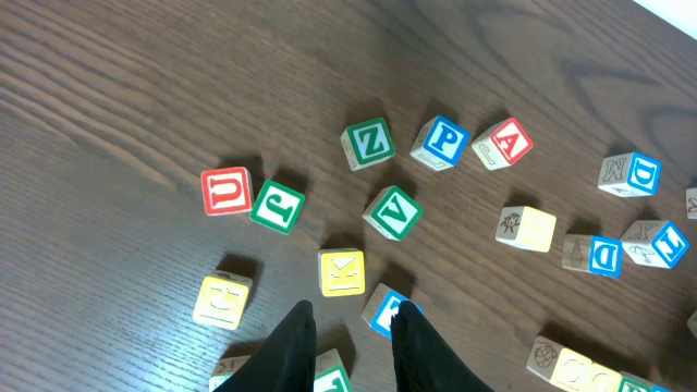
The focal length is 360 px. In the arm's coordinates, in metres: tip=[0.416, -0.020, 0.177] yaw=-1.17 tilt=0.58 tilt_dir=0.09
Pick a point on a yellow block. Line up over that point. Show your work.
Yellow block: at (342, 265)
Going straight down, the gripper lands at: (302, 260)
Gap right in the image ≈ 0.026 m
Gap up in the image ≈ -0.001 m
Image right, in the arm's axes = (cos(yaw), sin(yaw)) = (cos(-1.17), sin(-1.17)) = (0.390, -0.921)
Image up, in the arm's axes = (-sin(yaw), cos(yaw)) = (0.921, 0.390)
Move = gap right × image right + gap up × image up = 0.026 × (0.390, -0.921) + (-0.001) × (0.921, 0.390) = (0.009, -0.024) m
Target = tip + move = (0.416, -0.020) + (0.009, -0.024) = (0.425, -0.044) m
Distance to move = √(0.009² + (-0.024)²) = 0.026 m
Already lined up (within 0.02 m)? 0.026 ≥ 0.02, so no
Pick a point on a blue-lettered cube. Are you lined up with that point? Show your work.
Blue-lettered cube: at (443, 137)
Going straight down, the gripper lands at: (302, 260)
Gap right in the image ≈ 0.102 m
Gap up in the image ≈ 0.094 m
Image right, in the arm's axes = (cos(yaw), sin(yaw)) = (cos(-1.17), sin(-1.17)) = (0.390, -0.921)
Image up, in the arm's axes = (-sin(yaw), cos(yaw)) = (0.921, 0.390)
Move = gap right × image right + gap up × image up = 0.102 × (0.390, -0.921) + 0.094 × (0.921, 0.390) = (0.126, -0.057) m
Target = tip + move = (0.416, -0.020) + (0.126, -0.057) = (0.542, -0.077) m
Distance to move = √(0.126² + (-0.057)²) = 0.138 m
Lined up (within 0.02 m)? 0.138 ≥ 0.02, so no
